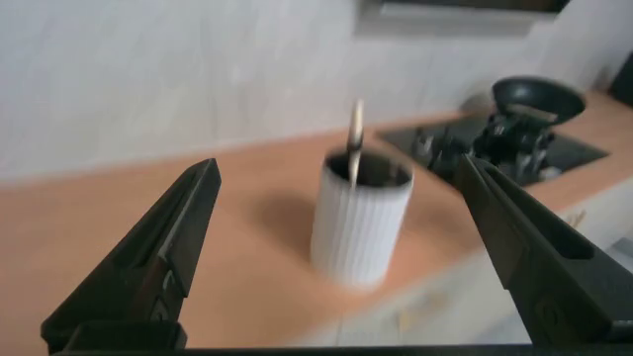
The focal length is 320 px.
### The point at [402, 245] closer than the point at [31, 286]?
no

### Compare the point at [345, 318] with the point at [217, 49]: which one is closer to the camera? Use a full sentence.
Depth-wise, of the point at [345, 318] and the point at [217, 49], the nearer is the point at [345, 318].

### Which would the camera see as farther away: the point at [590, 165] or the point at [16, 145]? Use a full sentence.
Of the point at [590, 165] and the point at [16, 145], the more remote from the camera is the point at [590, 165].

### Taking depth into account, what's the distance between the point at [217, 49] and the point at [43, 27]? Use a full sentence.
The direct distance between the point at [217, 49] and the point at [43, 27] works out to 32.2 cm.

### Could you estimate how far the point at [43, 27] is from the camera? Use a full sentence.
From the lens, the point at [43, 27] is about 58.8 cm away.

